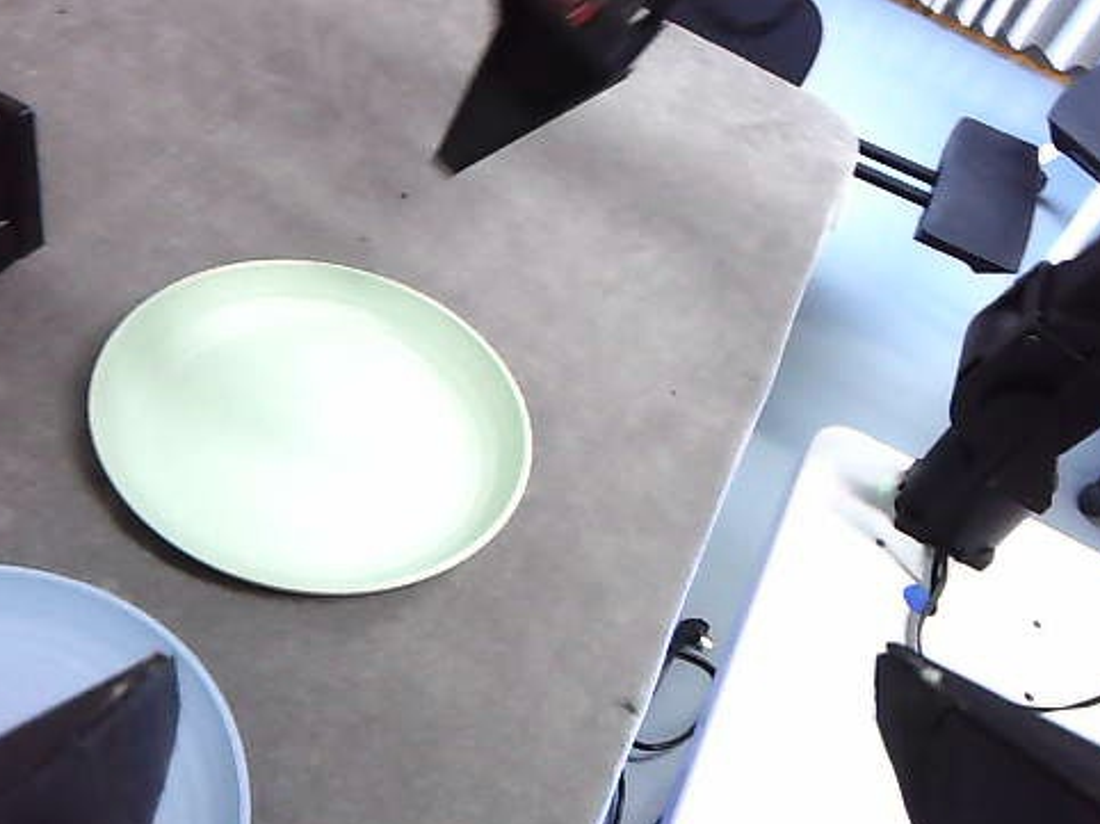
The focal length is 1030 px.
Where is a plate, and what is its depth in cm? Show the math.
Location: (300, 416)
Edge pixels: (90, 426), (528, 426)
Size in the image = 528 − 90 = 438 px
Real size ≈ 20.2 cm
Distance = focal length × real size / size in the image = 1030 × 20.2 / 438 = 47.5 cm
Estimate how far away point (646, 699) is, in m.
0.466
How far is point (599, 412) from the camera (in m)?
0.567
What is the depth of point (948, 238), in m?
1.483
